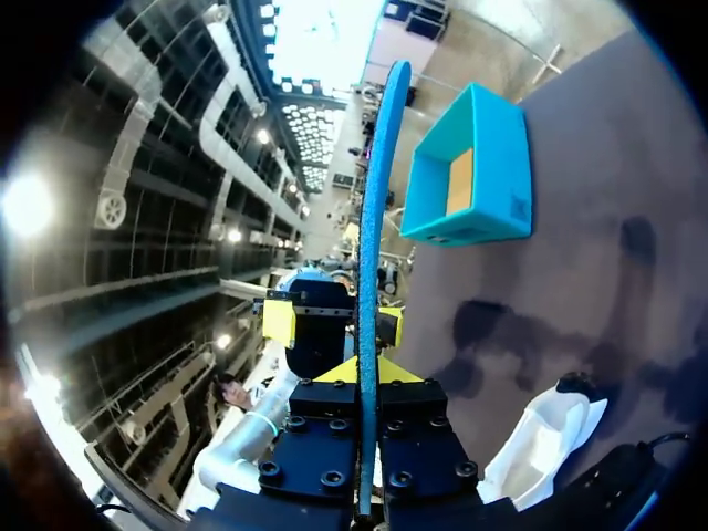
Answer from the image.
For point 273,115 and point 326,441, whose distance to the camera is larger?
point 273,115
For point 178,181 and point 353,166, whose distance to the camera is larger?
point 353,166
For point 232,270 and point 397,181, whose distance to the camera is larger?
point 232,270
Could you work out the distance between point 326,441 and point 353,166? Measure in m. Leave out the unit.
7.72
